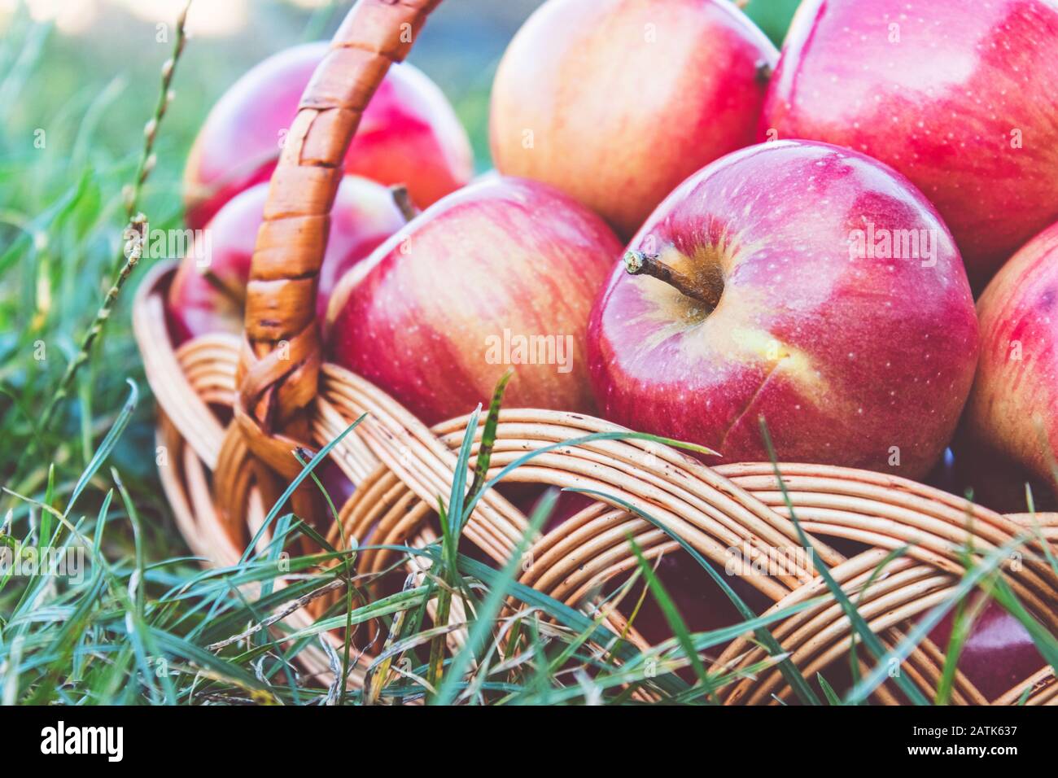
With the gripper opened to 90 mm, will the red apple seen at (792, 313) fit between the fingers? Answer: yep
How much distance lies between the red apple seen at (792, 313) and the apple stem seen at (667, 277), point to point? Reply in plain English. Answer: The red apple seen at (792, 313) and the apple stem seen at (667, 277) are 28 mm apart.
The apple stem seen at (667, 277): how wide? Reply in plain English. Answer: Edge to edge, the apple stem seen at (667, 277) spans 3 mm.
